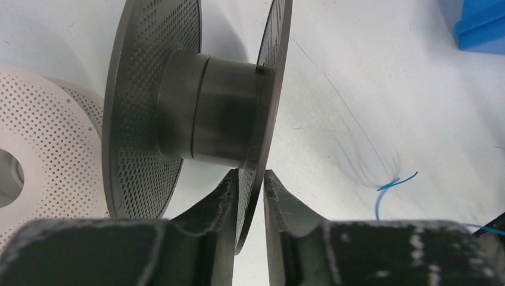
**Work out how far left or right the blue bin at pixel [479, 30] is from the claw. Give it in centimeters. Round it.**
Right 25 cm

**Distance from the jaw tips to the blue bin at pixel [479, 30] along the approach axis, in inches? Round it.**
8 in

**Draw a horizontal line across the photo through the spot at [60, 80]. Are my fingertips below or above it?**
Below

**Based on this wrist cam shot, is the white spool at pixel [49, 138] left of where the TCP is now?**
Yes

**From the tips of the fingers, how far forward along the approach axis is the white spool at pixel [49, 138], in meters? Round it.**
0.06 m

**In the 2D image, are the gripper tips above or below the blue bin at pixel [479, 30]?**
Below

